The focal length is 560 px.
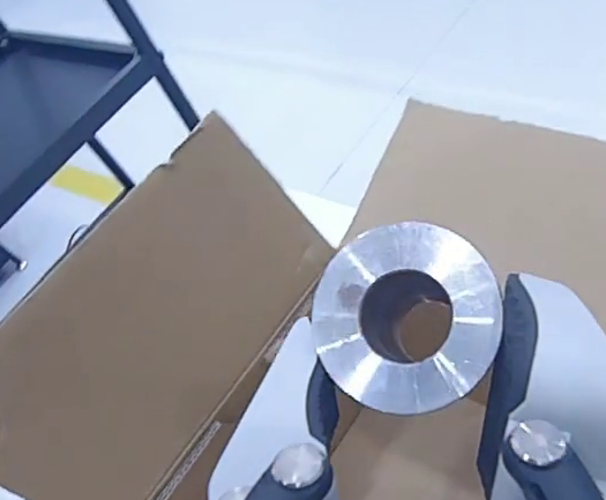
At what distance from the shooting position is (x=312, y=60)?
2.072 metres

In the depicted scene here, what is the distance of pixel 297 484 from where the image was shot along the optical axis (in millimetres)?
81

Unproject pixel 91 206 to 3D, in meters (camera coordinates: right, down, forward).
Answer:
(-0.658, -0.109, 1.938)

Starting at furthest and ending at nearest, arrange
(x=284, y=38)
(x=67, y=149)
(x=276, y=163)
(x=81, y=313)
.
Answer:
(x=284, y=38)
(x=276, y=163)
(x=67, y=149)
(x=81, y=313)

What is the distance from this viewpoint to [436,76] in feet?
5.906

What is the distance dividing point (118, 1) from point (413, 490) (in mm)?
661

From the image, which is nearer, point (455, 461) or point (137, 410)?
point (137, 410)

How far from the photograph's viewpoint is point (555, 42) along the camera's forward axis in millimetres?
1721

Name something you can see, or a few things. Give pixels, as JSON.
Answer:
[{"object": "metal ring", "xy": [353, 364]}]

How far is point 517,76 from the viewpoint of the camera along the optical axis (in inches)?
65.97

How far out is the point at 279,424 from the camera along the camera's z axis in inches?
3.98

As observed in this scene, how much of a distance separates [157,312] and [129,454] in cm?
8.1

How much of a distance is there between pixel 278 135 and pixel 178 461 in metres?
1.592

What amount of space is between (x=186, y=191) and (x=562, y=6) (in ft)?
6.326

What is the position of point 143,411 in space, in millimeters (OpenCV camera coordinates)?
(-90, 96, 334)

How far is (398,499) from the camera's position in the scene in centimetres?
41.9

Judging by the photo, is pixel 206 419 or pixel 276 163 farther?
pixel 276 163

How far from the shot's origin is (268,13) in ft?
7.817
